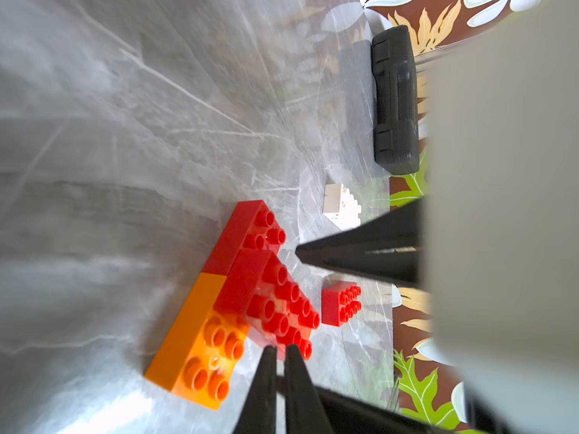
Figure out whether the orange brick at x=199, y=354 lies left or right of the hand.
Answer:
left
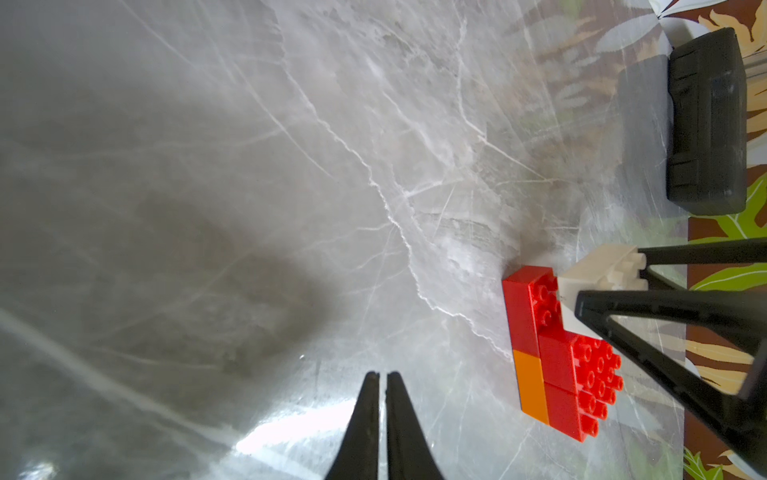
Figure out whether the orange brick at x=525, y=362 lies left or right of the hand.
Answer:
right
